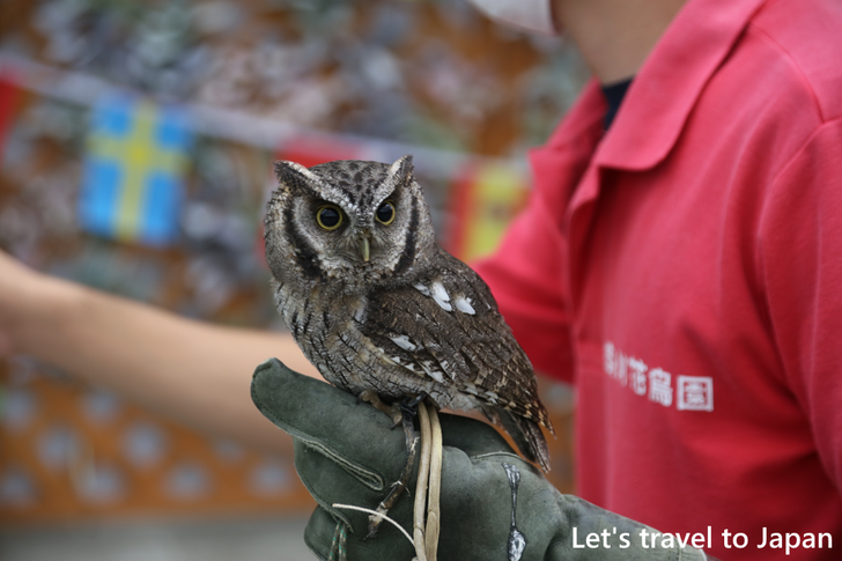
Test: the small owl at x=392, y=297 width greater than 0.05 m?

yes

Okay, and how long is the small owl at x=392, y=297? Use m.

Measured end to end, the small owl at x=392, y=297 is approximately 0.210 m.

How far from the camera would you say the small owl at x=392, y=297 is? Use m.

Seen from the camera, the small owl at x=392, y=297 lies at a depth of 0.430 m.

